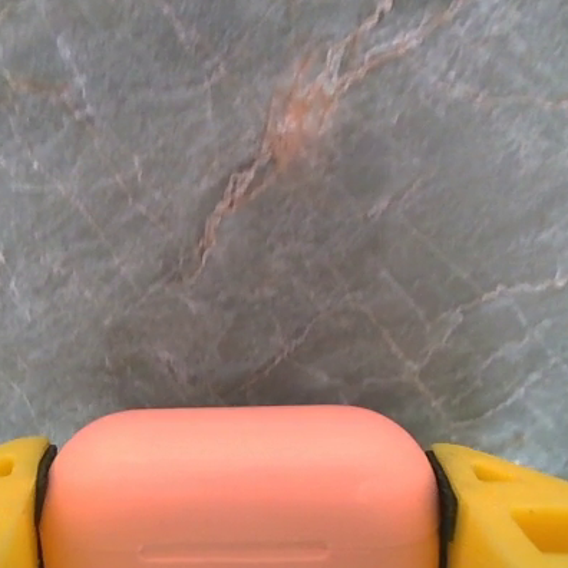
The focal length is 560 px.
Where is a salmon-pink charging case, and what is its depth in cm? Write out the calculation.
Pixel: (204, 509)
Edge pixels: (43, 508), (436, 508)
Apparent size = 436 - 43 = 393 px
Actual size ~ 5.2 cm
Depth = focal length * actual size / apparent size = 560 * 5.2 / 393 = 7.4 cm
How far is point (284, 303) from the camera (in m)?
0.106
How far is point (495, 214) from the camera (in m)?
0.100
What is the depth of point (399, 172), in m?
0.100
